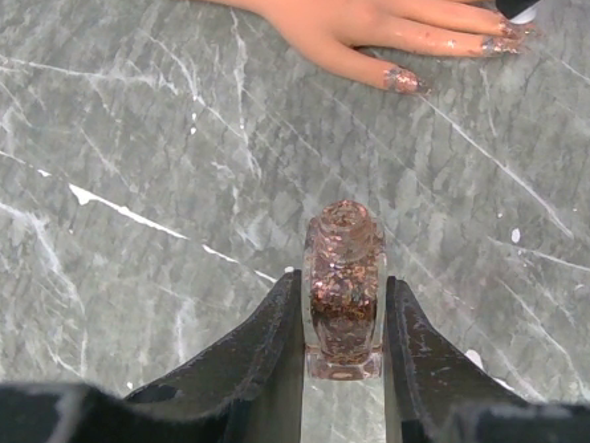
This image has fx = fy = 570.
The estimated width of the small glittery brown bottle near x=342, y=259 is 0.019 m.
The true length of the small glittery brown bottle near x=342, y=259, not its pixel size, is 0.045 m.
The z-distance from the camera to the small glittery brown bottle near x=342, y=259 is 0.134 m.
